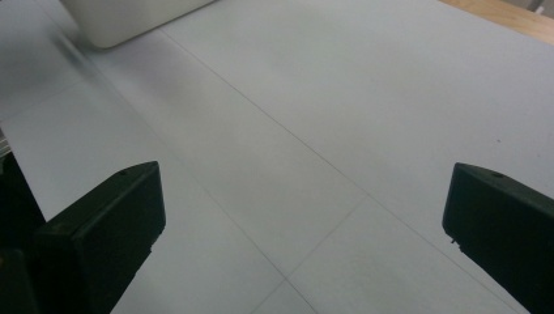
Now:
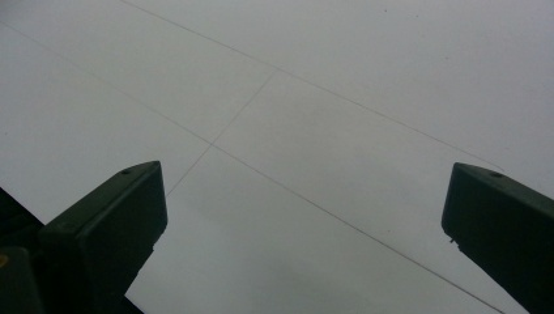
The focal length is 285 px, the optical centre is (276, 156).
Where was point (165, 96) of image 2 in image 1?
[242, 199]
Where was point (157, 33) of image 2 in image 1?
[244, 119]
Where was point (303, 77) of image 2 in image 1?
[394, 210]
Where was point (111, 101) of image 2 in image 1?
[188, 192]
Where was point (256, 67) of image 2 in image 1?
[343, 185]
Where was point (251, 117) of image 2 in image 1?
[331, 250]
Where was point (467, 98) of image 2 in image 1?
out of view
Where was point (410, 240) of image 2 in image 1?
out of view
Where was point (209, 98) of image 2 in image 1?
[288, 214]
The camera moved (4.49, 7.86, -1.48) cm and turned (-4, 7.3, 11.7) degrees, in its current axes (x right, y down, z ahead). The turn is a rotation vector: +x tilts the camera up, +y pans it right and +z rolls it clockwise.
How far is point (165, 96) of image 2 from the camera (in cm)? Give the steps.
In image 1: (242, 199)
Lens distortion: small
With the camera's turn undone = (242, 199) rotated by (4, -7.3, -11.7) degrees = (213, 189)
Parallax in y = 189 − 96 = 93 px
Pixels from centre = 189 − 156 = 33 px
Depth = (focal length × move down − pixels from centre × move ahead) / parallax = (285 × 7.86 − 33 × (-1.48)) / 93 = (2240.1 − (-48.84)) / 93 = 2288.94 / 93 = 24.6 cm
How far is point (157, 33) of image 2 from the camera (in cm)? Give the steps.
In image 1: (244, 119)
Lens distortion: small
With the camera's turn undone = (244, 119) rotated by (4, -7.3, -11.7) degrees = (197, 109)
Parallax in y = 109 − 33 = 76 px
Pixels from centre = 109 − 156 = -47 px
Depth = (focal length × move down − pixels from centre × move ahead) / parallax = (285 × 7.86 − (-47) × (-1.48)) / 76 = (2240.1 − 69.56) / 76 = 2170.54 / 76 = 28.6 cm
